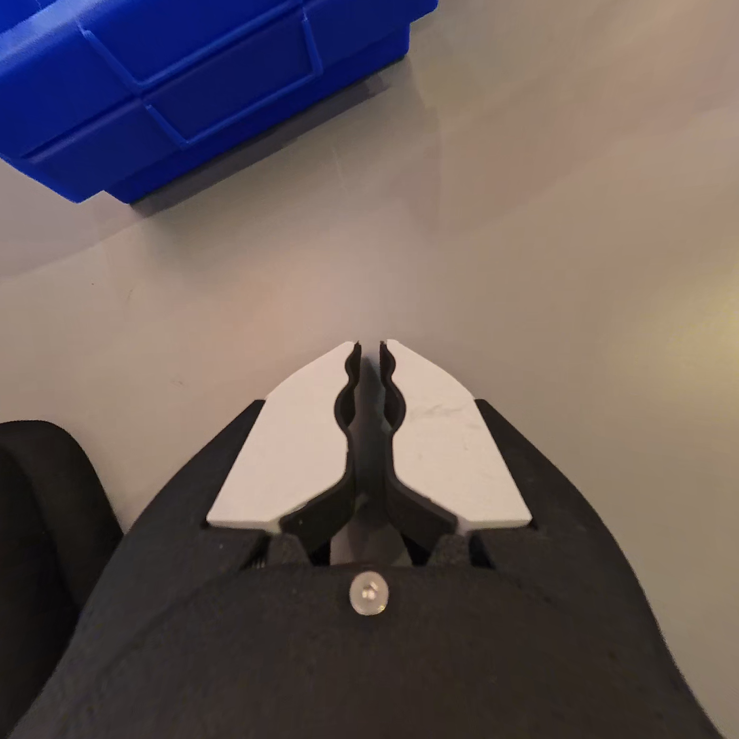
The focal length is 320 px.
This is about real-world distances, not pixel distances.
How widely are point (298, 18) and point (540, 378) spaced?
182 mm

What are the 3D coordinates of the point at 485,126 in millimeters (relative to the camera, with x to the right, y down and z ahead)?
(60, -125, 165)

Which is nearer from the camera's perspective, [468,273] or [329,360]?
[329,360]

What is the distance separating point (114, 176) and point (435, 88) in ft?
0.567

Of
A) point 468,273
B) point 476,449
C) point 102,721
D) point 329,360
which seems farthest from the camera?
point 468,273

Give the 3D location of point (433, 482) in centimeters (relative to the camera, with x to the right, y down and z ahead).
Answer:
(1.4, 2.5, 7.0)

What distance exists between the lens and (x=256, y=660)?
42 mm

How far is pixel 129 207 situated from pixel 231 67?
105mm

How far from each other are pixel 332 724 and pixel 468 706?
0.054ft

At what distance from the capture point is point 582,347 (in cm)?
13.5

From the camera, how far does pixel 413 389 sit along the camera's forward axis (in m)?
0.098

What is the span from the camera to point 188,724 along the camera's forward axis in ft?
0.123

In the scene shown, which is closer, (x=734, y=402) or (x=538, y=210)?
(x=734, y=402)

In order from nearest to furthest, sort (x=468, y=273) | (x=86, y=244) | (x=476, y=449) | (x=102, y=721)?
(x=102, y=721) → (x=476, y=449) → (x=468, y=273) → (x=86, y=244)

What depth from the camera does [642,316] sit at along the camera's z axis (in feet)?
0.439

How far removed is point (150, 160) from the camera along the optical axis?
0.523ft

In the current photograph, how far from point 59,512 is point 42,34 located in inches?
7.20

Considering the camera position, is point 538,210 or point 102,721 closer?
point 102,721

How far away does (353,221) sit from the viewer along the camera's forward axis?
0.547 feet

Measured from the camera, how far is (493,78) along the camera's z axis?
0.557ft

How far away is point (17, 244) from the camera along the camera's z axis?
202 mm

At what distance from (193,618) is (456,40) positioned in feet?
0.876

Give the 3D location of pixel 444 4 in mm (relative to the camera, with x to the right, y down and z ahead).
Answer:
(44, -210, 185)
